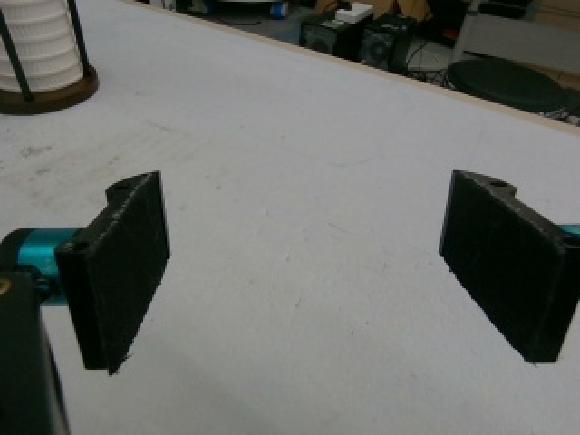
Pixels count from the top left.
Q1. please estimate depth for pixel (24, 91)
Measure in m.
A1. About 0.320 m.

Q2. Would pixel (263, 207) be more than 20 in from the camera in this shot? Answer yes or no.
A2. no

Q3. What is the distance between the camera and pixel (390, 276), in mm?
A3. It's about 232 mm away.

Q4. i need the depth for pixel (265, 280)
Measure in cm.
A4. Maybe 22.1 cm.

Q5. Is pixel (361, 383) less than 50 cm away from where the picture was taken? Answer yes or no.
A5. yes

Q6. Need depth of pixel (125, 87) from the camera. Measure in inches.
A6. Approximately 15.1 in.

